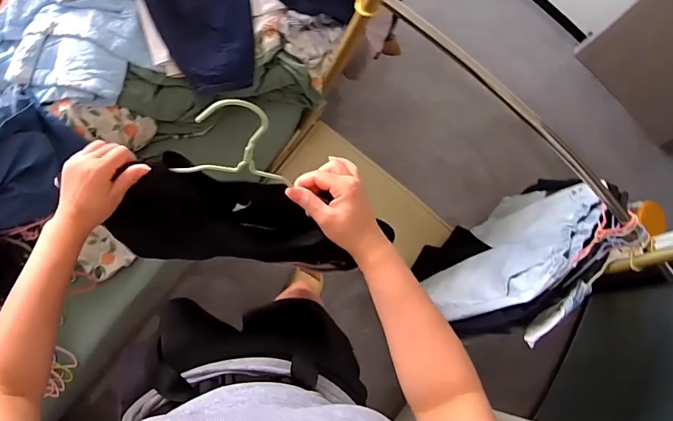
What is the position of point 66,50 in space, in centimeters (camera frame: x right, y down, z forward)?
(-51.9, -30.5, 72.8)

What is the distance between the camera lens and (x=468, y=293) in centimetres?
104.9

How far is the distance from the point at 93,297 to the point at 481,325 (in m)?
0.829

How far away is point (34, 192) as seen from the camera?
0.725 meters

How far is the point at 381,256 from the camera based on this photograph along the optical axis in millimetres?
487

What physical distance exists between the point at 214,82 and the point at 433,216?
0.901 m

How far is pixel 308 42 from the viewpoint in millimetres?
963

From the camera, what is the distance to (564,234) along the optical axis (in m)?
0.965

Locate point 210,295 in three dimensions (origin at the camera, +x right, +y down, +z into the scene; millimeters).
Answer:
(-555, 397, 1997)

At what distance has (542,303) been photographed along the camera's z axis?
0.894m

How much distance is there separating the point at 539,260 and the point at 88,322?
0.963 meters

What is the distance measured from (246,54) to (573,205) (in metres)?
0.860

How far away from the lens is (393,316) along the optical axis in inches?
18.78

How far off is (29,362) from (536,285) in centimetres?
89.2

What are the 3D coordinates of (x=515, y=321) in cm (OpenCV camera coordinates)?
(40.8, 25.5, 93.9)

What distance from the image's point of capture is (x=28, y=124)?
2.310 ft

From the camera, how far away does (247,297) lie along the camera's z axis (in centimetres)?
195.0

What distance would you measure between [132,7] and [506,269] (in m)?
1.020
